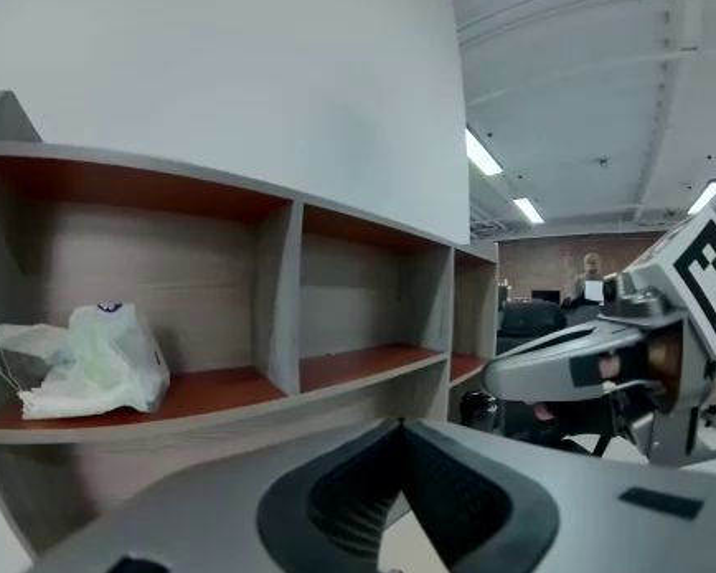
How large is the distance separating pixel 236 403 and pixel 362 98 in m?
0.598

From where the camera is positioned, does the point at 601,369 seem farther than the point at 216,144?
No

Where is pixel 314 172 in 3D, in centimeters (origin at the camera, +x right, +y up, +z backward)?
(-8.0, 19.9, -42.2)

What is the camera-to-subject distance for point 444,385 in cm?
44.1

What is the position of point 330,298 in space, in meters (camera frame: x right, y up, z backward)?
(-0.048, -0.020, -0.441)

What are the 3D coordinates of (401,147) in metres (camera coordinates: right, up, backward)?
(0.098, 0.341, -0.562)

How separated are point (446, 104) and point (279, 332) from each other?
0.869m

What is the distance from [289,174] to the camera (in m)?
0.395

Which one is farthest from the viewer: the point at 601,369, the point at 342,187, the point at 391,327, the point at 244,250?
the point at 391,327

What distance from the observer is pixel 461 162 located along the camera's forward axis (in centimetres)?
74.6

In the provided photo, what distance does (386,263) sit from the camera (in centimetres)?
52.9

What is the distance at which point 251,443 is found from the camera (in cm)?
33.8

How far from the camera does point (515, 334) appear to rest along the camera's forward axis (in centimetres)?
103.0

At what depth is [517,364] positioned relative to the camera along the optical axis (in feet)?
0.447

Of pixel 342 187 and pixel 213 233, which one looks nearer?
pixel 213 233

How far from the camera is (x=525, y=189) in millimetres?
3154

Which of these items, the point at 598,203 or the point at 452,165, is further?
the point at 598,203

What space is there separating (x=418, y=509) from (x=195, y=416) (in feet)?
0.687

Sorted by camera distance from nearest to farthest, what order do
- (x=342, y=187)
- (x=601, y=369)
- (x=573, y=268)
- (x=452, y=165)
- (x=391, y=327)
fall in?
(x=601, y=369), (x=342, y=187), (x=391, y=327), (x=452, y=165), (x=573, y=268)

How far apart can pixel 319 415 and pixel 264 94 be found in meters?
0.554

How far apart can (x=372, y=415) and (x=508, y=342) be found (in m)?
0.869

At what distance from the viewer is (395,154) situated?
1.794 feet

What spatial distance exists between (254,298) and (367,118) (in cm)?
44.0
